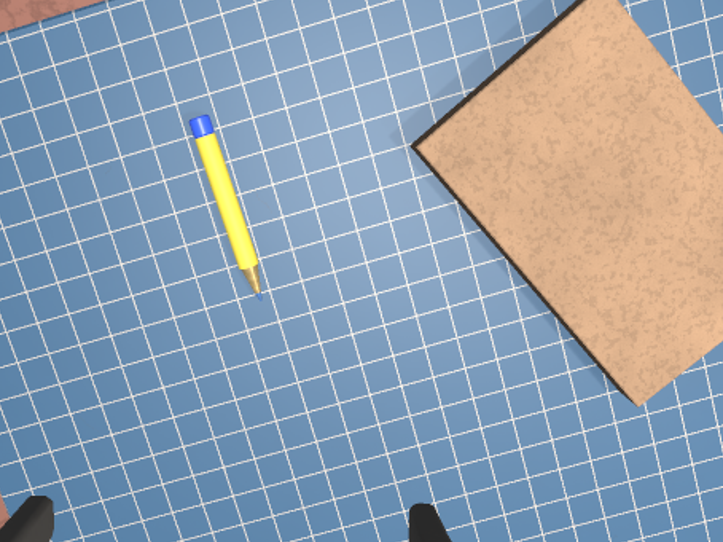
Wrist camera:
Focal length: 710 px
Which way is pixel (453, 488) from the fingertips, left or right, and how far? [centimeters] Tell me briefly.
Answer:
10.6 cm to the right.
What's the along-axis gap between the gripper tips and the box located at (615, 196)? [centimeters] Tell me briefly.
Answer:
26.3 cm or so.
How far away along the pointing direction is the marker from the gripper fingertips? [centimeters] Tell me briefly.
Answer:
Close to 27.7 cm.
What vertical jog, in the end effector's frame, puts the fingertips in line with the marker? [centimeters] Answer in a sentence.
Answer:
Move 3.1 cm up.
